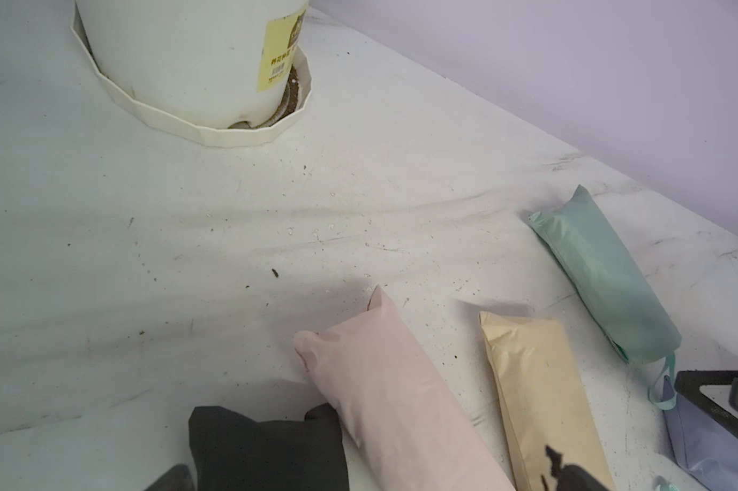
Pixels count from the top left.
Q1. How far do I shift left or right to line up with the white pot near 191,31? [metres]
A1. Left: 0.10 m.

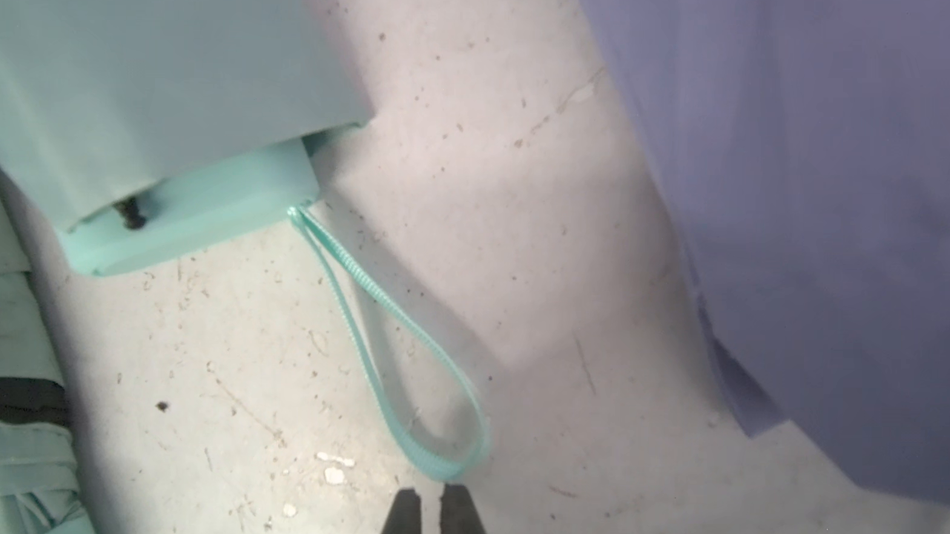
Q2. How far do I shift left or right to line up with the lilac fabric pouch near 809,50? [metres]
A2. Right: 0.05 m.

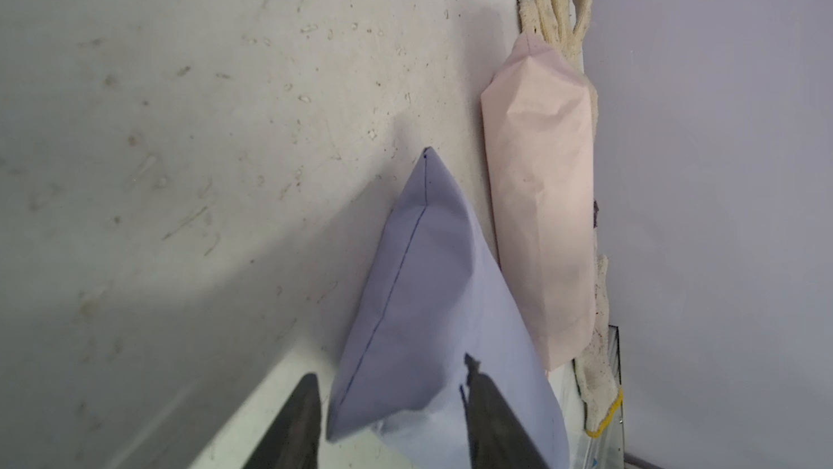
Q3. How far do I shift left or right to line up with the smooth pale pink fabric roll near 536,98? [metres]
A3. Right: 0.06 m.

